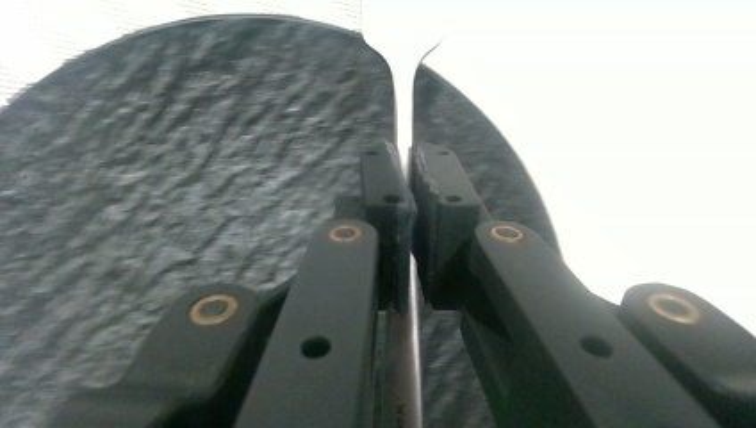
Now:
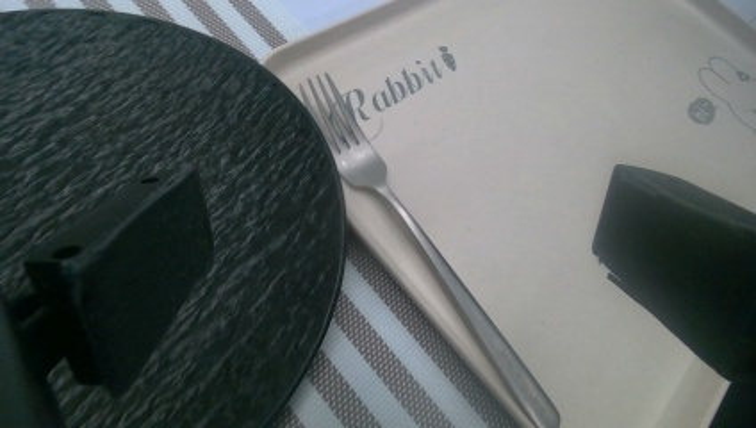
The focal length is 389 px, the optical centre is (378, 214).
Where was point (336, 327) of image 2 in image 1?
hidden
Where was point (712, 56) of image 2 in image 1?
out of view
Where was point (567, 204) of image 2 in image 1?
out of view
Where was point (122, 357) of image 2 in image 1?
on the gripper
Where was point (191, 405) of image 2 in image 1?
out of view
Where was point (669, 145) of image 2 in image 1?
out of view
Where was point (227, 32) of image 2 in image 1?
out of view
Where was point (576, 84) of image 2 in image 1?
out of view
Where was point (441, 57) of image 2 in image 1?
out of view
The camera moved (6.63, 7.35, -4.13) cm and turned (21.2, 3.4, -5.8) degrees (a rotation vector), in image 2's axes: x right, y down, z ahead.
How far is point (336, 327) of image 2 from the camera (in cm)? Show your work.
Same point in image 1: hidden, so can't triangulate
Estimated depth ≈ 16.8 cm
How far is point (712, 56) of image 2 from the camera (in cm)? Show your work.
Same point in image 1: out of view, so can't triangulate
Estimated depth ≈ 31.1 cm
